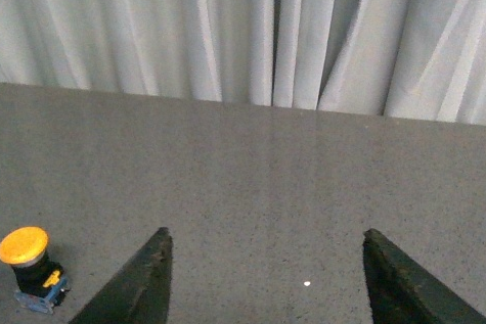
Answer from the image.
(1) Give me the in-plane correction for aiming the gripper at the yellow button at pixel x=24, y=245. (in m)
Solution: left 0.17; down 0.16
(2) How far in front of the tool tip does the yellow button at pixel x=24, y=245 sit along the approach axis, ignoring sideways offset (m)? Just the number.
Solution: 0.16
